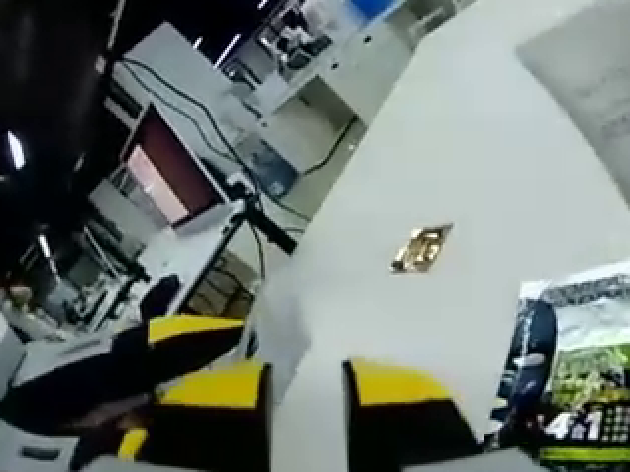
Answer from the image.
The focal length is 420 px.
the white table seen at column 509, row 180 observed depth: 40.1 cm
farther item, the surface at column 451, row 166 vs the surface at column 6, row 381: The surface at column 451, row 166
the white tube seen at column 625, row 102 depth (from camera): 11.6 cm
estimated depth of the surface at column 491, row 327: 30.2 cm
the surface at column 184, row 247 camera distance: 84.5 cm
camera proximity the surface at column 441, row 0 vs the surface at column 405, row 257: The surface at column 405, row 257
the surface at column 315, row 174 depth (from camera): 393.3 cm
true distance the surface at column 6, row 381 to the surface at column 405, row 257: 40.5 cm
